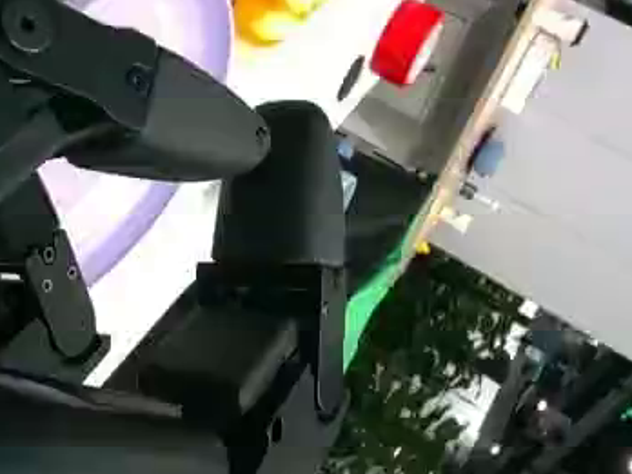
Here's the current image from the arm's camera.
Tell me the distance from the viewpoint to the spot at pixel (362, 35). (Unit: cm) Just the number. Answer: 74.0
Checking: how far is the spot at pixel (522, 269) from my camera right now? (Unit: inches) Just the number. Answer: 108.3
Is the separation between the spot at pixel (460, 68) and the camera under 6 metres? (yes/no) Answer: Yes
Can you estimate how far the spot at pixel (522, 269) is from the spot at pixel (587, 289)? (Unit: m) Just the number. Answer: 0.235
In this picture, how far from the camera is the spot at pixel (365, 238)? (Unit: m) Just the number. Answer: 1.182
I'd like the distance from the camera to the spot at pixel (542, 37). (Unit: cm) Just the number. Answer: 222.0
